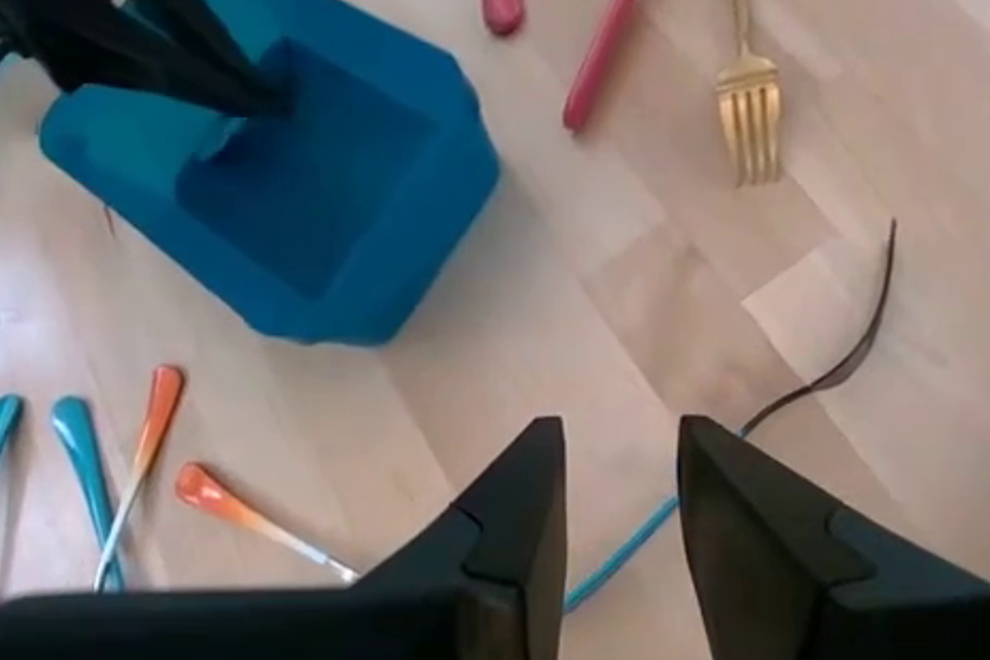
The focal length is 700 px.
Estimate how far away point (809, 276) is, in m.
0.271
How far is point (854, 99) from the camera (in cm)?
28.1
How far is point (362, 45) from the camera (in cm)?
31.6
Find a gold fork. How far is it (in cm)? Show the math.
Location: (749, 80)
Endpoints: (721, 73), (777, 73)
Apparent span = 777 - 721 = 56 px
Real span ≈ 2.2 cm
Distance from the camera = focal length * real span / apparent span = 700 * 2.2 / 56 = 27.5 cm
